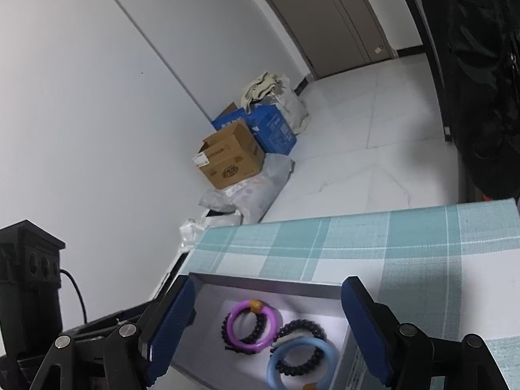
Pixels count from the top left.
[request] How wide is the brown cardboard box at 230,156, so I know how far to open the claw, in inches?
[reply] 11.4 in
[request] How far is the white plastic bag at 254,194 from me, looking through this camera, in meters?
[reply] 1.061 m
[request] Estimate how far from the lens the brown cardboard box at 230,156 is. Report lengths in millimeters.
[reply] 1072 mm
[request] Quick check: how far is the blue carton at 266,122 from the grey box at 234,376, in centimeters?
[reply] 120.7 cm
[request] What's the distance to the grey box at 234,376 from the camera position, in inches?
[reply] 7.7 in
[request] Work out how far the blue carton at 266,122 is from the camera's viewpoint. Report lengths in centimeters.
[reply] 122.6 cm
